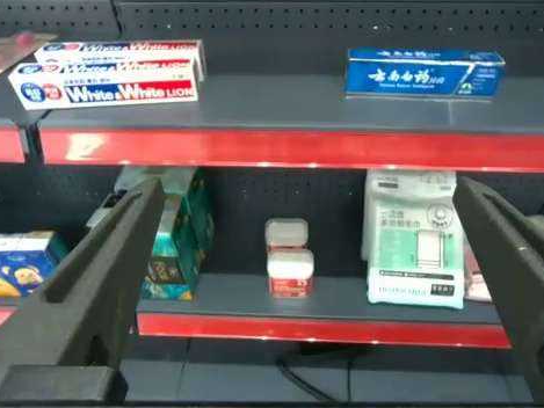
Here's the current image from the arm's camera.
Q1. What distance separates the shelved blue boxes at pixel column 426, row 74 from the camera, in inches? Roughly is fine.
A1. About 18 inches.

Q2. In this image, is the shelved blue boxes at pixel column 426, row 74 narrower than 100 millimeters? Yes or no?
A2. Yes.

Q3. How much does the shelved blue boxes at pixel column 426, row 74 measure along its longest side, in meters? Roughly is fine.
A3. About 0.18 meters.

